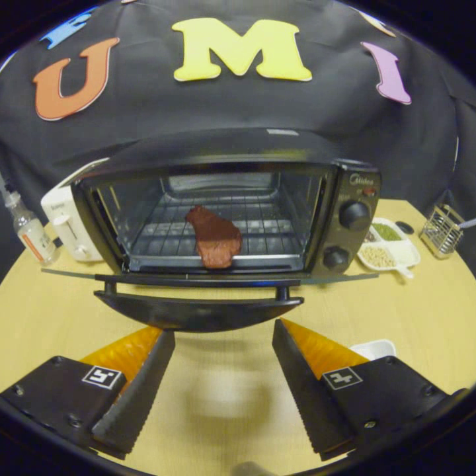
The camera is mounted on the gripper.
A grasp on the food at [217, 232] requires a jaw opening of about 2 inches.
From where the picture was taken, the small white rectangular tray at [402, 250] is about 12 inches away.
